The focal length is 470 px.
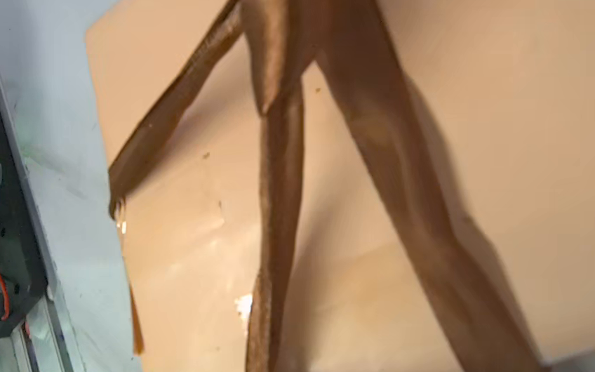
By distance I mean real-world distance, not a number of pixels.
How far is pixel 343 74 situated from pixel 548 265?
47mm

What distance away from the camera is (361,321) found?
94 mm

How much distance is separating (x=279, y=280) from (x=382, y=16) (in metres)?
0.053

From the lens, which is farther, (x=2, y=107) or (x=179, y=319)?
(x=2, y=107)

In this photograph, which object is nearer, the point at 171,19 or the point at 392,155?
the point at 392,155

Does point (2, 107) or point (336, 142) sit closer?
point (336, 142)

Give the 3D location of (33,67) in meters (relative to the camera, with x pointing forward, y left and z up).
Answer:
(0.310, 0.184, 0.076)

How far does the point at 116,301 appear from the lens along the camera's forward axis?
0.236 meters

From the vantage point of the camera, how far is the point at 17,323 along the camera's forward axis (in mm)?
281

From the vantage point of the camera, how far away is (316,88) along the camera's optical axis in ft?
0.331

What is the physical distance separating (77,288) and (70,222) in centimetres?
3.7

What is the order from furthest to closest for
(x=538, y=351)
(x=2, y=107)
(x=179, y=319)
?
1. (x=2, y=107)
2. (x=179, y=319)
3. (x=538, y=351)

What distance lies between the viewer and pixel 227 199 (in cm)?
11.3

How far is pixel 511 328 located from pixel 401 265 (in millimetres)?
20

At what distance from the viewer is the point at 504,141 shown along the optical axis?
0.086m

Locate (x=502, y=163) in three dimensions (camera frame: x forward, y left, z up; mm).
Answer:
(86, -35, 4)

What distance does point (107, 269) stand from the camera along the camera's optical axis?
243 millimetres

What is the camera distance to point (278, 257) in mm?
94

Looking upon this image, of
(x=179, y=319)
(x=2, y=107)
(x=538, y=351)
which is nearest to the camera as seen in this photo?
(x=538, y=351)

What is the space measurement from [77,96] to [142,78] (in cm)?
17.5

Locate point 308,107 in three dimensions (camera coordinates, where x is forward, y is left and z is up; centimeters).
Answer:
(10.1, -0.2, 1.6)

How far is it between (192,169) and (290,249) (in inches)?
1.51

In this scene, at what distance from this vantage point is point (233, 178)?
0.113 m
